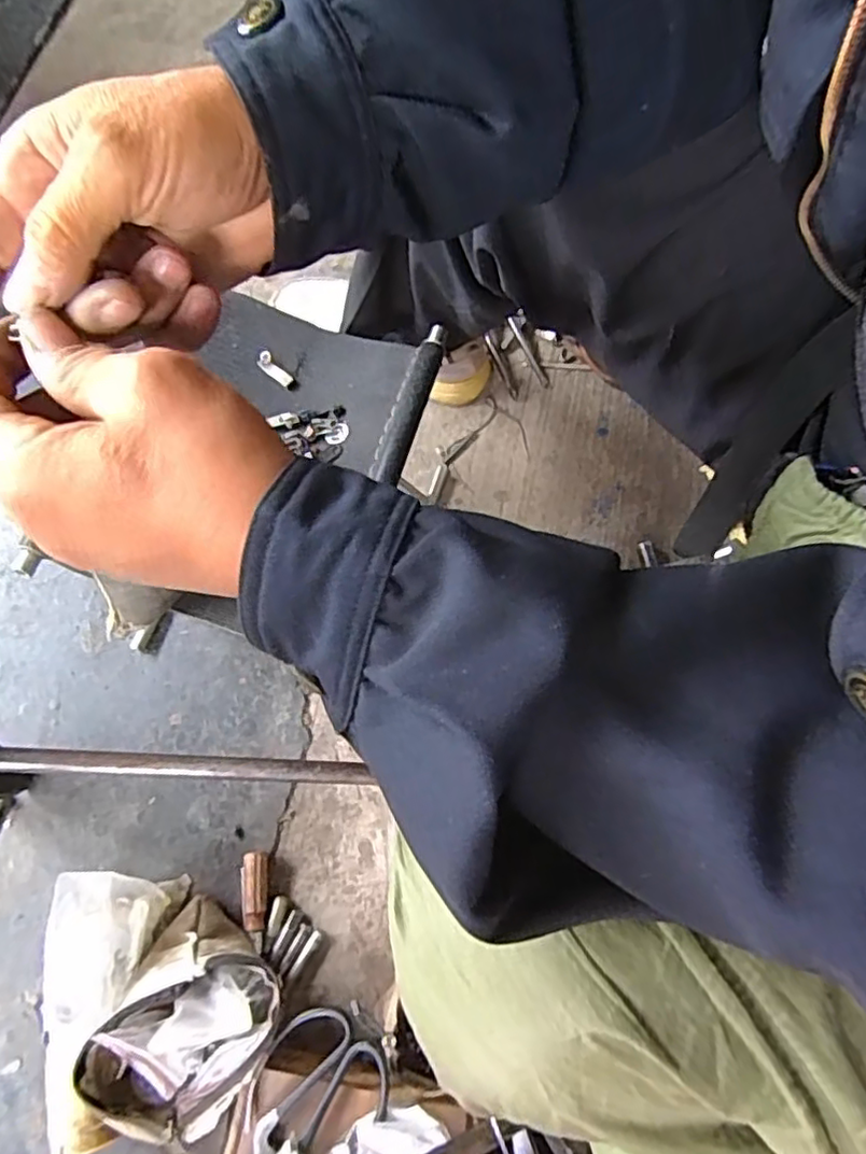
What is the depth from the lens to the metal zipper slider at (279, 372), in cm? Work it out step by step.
Edge pixels: (258, 354), (293, 390)
Actual span across the line of sight: about 4.2 cm
Apparent span = sqrt((293 - 258)^2 + (390 - 354)^2) = 50 px
Focal length: about 690 px
Distance = focal length * actual span / apparent span = 690 * 4.2 / 50 = 58.0 cm
